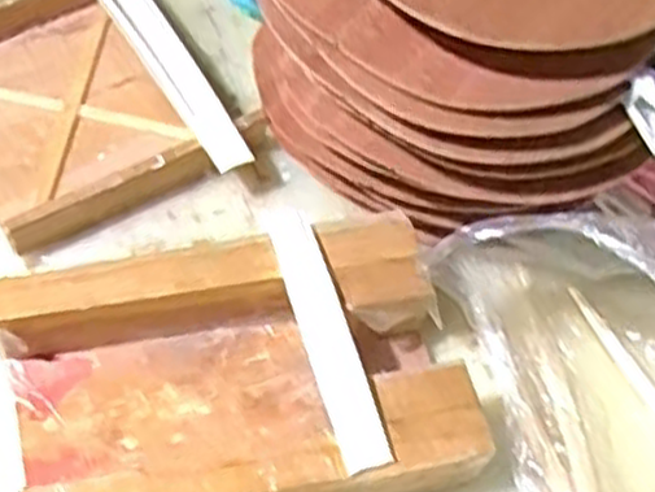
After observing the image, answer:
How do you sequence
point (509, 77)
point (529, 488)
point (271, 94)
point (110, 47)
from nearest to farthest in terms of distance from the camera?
point (509, 77) → point (529, 488) → point (271, 94) → point (110, 47)

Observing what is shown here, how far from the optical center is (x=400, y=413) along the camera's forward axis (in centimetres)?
54.2

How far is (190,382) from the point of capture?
0.585 meters

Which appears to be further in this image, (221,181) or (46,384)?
(221,181)

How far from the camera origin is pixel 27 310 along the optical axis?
545mm

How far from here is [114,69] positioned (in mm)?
722

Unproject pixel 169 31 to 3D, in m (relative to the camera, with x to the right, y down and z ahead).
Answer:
(-0.122, -0.160, 0.729)

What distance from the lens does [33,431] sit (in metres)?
0.554

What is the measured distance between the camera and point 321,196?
70.2cm

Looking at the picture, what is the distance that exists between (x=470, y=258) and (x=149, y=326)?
0.211 metres

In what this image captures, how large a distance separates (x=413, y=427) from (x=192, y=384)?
0.474ft

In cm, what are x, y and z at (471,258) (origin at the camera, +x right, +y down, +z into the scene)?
(9.1, 1.0, 61.6)

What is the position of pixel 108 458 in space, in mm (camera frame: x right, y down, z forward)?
(-135, 130, 551)

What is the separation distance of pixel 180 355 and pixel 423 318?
0.530ft

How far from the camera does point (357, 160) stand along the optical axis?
23.67 inches

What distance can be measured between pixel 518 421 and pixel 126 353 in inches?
9.88

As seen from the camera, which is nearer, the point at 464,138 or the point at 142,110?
the point at 464,138

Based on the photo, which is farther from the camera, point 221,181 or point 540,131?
point 221,181

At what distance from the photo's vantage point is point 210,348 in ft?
1.966

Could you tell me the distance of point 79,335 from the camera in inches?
22.69

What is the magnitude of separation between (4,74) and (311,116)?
265mm

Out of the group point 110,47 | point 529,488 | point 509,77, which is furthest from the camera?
point 110,47

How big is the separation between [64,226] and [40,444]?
0.537 ft
